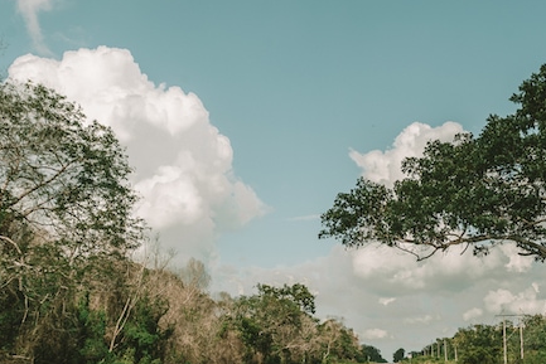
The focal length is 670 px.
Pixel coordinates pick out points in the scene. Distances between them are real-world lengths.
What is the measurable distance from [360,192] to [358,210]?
0.64 m

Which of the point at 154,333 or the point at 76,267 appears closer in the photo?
the point at 76,267

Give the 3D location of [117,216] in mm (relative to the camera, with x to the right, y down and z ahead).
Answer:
(-6535, 1541, 29931)

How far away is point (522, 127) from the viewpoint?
1946cm

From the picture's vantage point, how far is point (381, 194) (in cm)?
2241

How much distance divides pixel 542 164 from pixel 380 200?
19.8ft

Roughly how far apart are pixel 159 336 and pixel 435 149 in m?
23.8

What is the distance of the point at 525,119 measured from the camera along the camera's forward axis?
19.4m

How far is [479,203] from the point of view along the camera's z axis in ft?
63.1

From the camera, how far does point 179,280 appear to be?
145 feet

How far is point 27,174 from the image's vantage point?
28735mm

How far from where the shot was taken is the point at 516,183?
1976cm

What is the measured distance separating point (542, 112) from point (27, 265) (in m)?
22.1

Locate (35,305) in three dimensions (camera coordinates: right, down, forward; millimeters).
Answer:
(-10763, 5772, 32148)

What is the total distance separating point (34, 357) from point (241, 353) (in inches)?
1604

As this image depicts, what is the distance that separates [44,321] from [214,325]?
2171 cm

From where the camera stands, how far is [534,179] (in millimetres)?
18798

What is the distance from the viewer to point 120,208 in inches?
1178

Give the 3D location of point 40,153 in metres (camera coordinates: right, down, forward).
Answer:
(-9.01, -1.04, 28.23)
